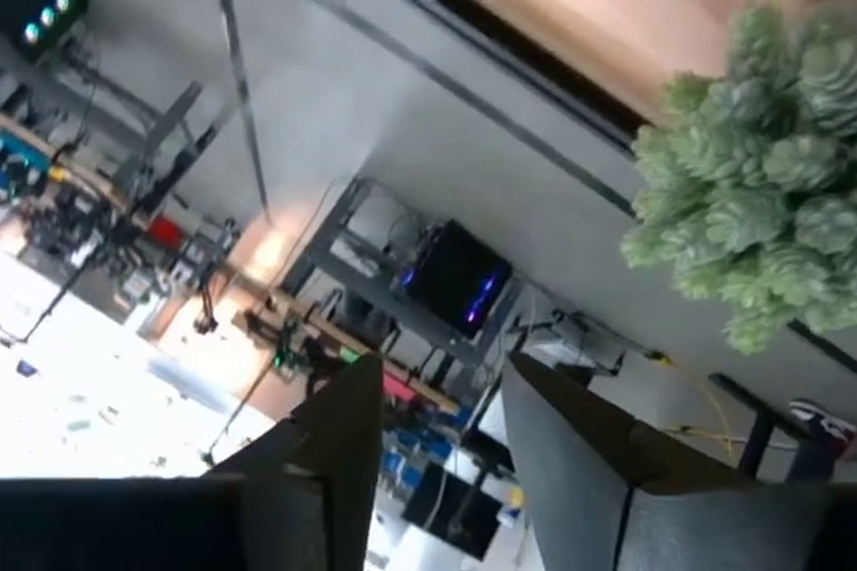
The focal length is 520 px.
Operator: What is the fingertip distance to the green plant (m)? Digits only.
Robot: 0.147
